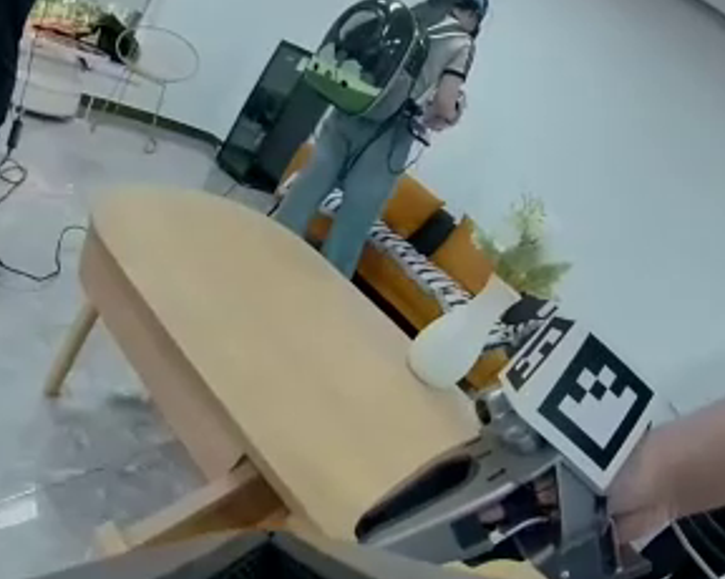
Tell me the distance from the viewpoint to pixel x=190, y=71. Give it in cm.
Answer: 272.8cm.
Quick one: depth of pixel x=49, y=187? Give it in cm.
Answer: 117.4cm.
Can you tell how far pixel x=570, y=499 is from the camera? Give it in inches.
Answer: 7.0in.
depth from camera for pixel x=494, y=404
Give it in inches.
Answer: 9.5in.
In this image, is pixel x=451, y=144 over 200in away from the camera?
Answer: No.
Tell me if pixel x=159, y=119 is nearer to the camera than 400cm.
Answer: Yes.
